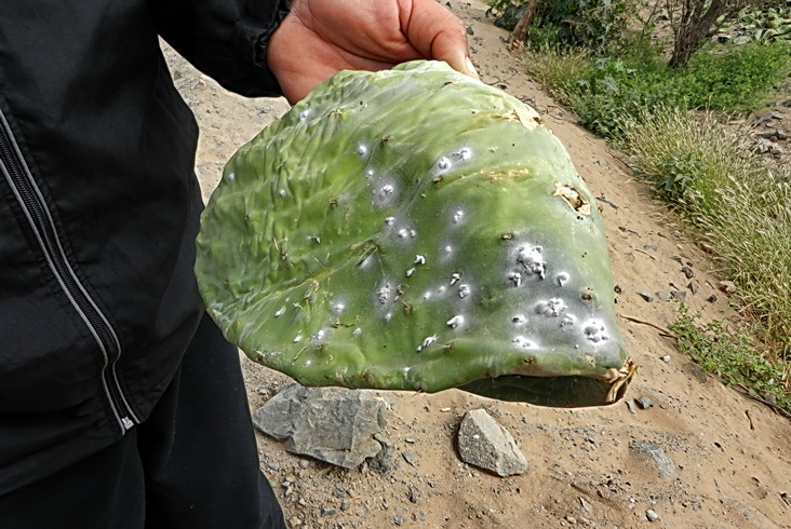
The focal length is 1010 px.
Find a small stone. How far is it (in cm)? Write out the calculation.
Position in the image: (656, 458)
Opposite edges: (633, 441), (674, 474)
Size in pixels = √((674 − 633)² + (474 − 441)²) = 53 px
Actual size ≈ 9.6 cm
Depth = focal length × actual size / size in pixels = 1010 × 9.6 / 53 = 182.9 cm
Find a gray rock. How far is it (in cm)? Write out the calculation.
Position in the image: (324, 422)
Opposite edges: (253, 412), (380, 429)
Size in pixels = √((380 − 253)² + (429 − 412)²) = 128 px
Actual size ≈ 21.5 cm
Depth = focal length × actual size / size in pixels = 1010 × 21.5 / 128 = 169.6 cm
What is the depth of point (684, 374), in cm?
210.0
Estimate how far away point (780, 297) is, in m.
2.271
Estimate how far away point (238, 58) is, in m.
1.079
